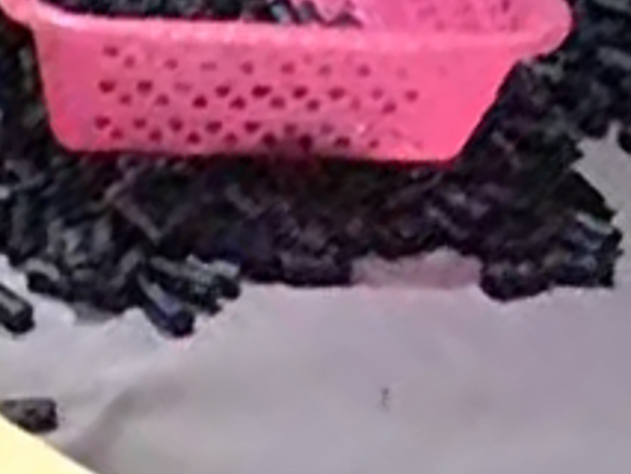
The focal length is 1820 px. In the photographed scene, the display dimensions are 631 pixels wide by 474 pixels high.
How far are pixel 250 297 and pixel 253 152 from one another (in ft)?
0.21

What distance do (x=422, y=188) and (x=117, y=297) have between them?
5.56 inches

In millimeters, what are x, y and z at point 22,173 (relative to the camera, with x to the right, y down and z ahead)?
(-109, -24, 674)

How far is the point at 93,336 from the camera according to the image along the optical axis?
0.63m

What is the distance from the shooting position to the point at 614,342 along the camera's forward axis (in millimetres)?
746

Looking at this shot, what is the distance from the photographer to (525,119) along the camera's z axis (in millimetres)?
776

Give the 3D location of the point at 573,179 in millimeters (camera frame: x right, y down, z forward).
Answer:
(105, -24, 763)

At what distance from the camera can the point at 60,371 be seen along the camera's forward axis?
61.4cm

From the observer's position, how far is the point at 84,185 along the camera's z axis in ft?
2.20

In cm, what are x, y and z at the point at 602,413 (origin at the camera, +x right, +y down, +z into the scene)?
(11.3, 7.0, 74.7)

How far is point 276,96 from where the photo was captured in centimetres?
69.0

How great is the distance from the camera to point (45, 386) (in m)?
0.61

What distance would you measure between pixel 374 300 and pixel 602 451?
11.1cm

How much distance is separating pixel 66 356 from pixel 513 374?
185 mm

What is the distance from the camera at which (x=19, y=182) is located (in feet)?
2.20

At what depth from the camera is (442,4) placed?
77.0cm

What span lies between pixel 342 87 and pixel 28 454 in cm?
19.6

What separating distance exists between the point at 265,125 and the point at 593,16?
7.84 inches
